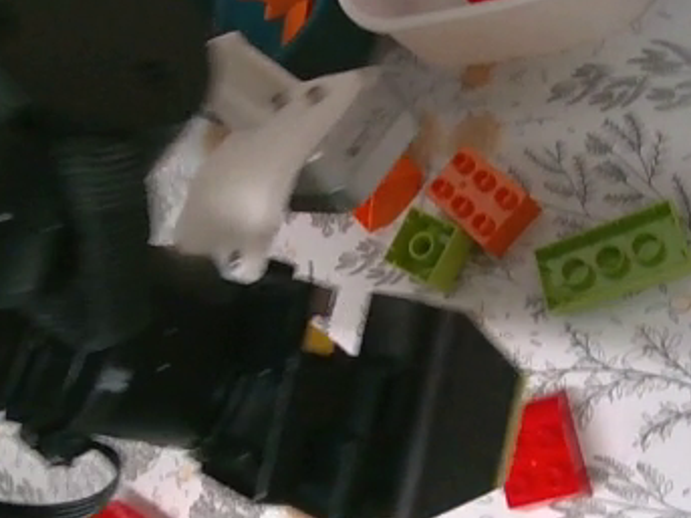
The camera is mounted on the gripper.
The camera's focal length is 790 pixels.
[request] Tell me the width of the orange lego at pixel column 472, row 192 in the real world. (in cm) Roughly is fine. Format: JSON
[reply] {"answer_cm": 3}
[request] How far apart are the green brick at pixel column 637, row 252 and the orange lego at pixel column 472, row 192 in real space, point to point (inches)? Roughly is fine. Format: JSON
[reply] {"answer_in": 3}
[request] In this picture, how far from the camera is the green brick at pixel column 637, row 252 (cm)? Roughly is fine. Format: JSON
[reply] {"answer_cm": 34}
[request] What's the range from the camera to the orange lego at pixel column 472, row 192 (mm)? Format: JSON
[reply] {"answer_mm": 383}
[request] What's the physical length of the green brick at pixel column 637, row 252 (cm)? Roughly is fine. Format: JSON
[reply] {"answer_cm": 6}
